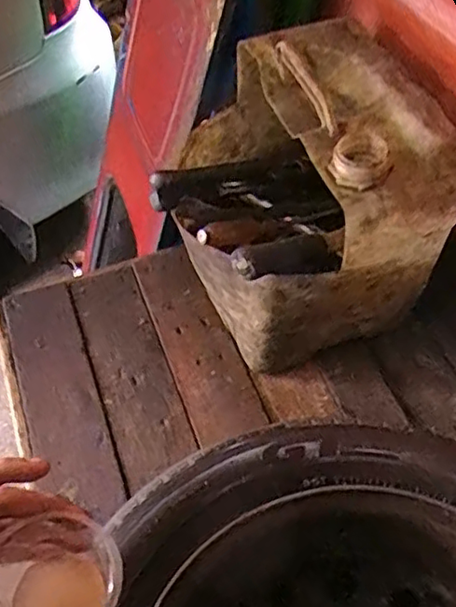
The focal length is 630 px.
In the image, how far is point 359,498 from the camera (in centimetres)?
55.6

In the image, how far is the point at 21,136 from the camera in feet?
4.62

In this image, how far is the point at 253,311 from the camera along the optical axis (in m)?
0.72

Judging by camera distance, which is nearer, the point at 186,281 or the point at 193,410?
the point at 193,410

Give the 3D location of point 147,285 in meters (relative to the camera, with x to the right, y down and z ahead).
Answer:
(-0.117, -0.026, 0.911)

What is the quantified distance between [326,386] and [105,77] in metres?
0.96

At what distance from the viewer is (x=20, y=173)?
4.852ft

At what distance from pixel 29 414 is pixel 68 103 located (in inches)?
34.52

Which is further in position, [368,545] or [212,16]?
[212,16]

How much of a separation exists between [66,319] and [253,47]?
427 mm

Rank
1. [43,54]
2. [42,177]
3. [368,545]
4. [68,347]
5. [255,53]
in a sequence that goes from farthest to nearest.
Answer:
[42,177]
[43,54]
[68,347]
[255,53]
[368,545]

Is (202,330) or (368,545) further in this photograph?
(202,330)

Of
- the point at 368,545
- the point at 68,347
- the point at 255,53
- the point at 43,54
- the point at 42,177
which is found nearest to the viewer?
the point at 368,545

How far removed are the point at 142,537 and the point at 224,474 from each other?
91 millimetres

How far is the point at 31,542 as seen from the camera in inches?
13.42

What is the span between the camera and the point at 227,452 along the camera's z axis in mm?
573

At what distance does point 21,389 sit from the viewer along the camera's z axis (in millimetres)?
794

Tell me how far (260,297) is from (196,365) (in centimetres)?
17.2

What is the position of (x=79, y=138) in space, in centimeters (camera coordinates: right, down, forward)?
(-35.5, -39.5, 149.8)

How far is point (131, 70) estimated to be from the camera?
3.618 feet

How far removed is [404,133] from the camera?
2.150 feet

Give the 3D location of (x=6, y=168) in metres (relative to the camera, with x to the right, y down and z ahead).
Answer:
(-0.518, -0.314, 1.450)

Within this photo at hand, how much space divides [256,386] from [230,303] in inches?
5.15
